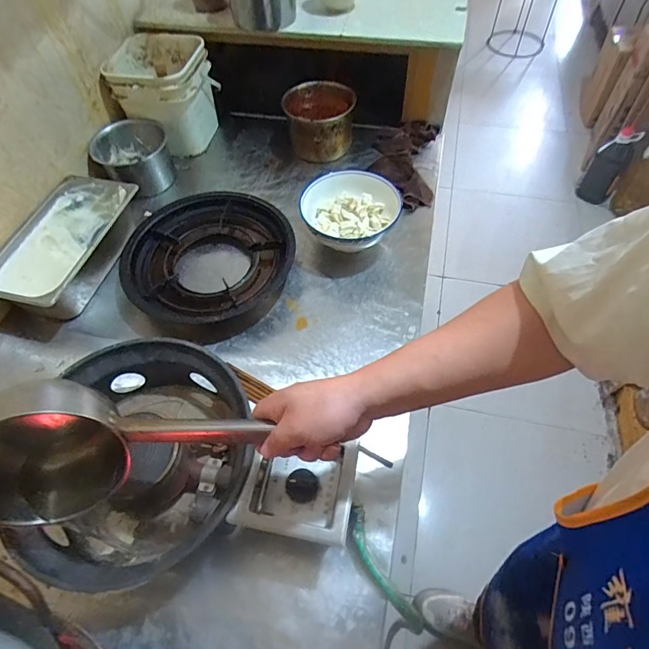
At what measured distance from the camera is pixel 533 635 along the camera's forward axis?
1.663ft

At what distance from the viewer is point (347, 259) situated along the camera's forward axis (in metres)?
0.875

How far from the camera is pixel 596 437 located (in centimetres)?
134.8

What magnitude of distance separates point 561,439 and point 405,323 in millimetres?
925

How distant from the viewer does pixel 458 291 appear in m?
1.685

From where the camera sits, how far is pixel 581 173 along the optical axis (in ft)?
6.654

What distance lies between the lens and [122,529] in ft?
1.973

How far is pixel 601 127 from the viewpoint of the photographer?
1.908m

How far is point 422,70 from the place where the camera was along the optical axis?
3.285 ft

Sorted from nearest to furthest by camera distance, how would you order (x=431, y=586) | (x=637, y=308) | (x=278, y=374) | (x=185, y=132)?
(x=637, y=308)
(x=278, y=374)
(x=185, y=132)
(x=431, y=586)

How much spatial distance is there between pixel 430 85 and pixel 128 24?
0.739 meters

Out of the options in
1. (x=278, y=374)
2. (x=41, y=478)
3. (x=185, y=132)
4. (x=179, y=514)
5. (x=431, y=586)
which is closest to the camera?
(x=41, y=478)

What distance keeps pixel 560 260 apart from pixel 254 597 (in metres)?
0.542

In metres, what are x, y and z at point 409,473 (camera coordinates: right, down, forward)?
(0.264, 0.460, 1.308)

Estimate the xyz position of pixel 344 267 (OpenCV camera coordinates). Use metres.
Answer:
(0.042, -0.117, 0.874)

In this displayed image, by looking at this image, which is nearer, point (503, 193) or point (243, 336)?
point (243, 336)

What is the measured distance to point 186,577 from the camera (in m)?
0.567

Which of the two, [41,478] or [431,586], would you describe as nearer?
[41,478]

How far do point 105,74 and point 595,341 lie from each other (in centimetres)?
106.8

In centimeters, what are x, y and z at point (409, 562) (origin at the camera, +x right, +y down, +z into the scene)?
(24.3, 68.3, 121.4)

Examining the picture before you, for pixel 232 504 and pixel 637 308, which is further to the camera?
pixel 232 504

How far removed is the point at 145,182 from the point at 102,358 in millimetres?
515

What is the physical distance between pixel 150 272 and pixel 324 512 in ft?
1.799
